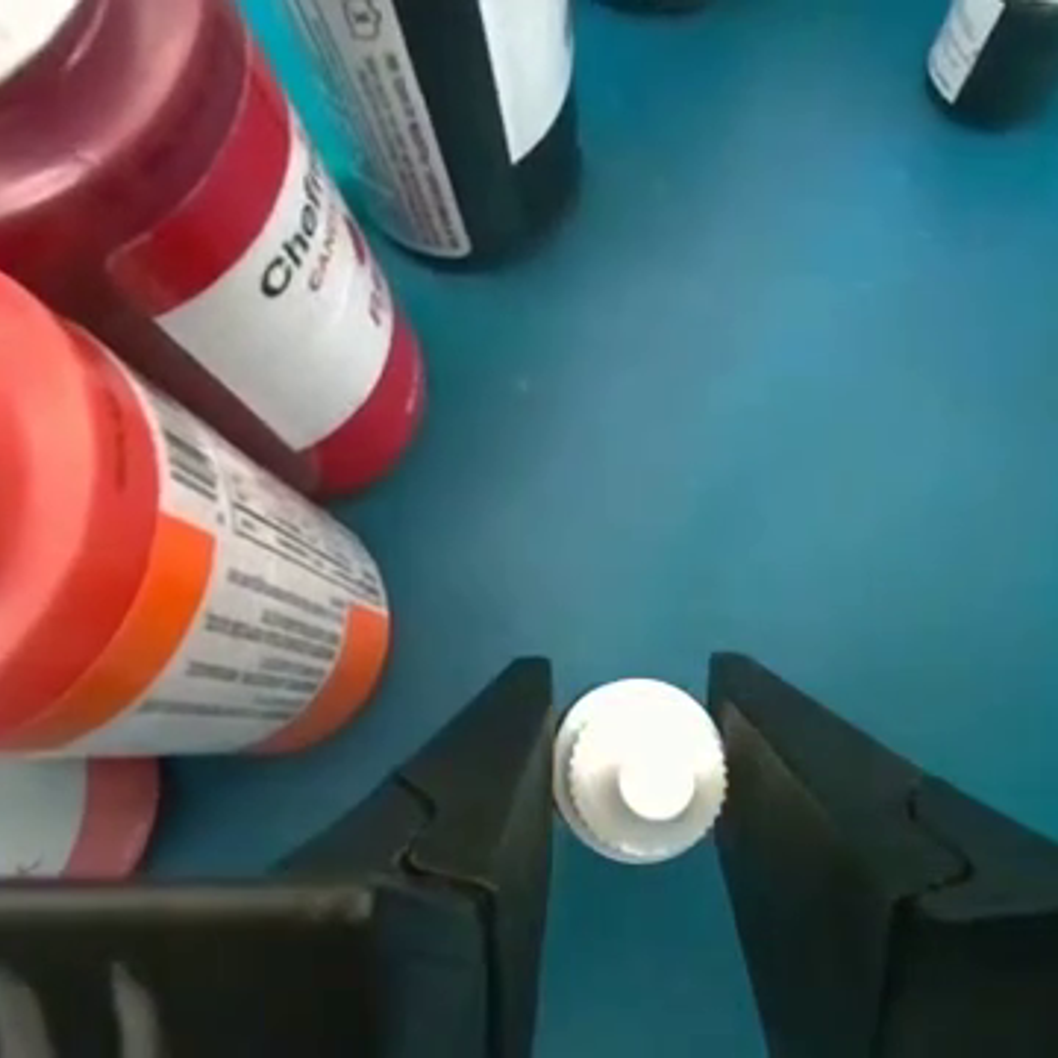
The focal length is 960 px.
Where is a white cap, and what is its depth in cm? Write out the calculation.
Position in the image: (642, 783)
Edge pixels: (640, 680), (640, 862)
Apparent size = 862 − 680 = 182 px
Physical size ≈ 1.7 cm
Depth = focal length × physical size ÷ apparent size = 960 × 1.7 ÷ 182 = 9.0 cm
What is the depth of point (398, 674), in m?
0.127
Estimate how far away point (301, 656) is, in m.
0.092
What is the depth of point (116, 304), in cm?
7.5
